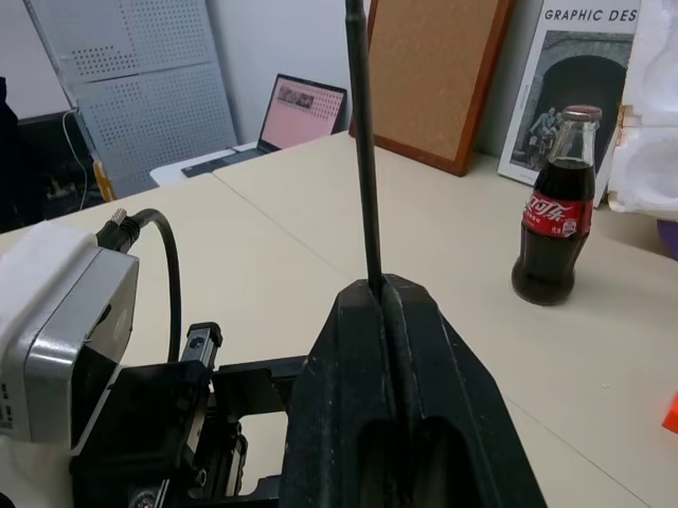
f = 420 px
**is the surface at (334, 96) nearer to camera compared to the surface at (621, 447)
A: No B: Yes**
A

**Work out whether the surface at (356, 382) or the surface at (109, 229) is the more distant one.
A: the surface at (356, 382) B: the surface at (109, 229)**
B

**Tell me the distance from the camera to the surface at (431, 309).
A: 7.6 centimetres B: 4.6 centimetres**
A

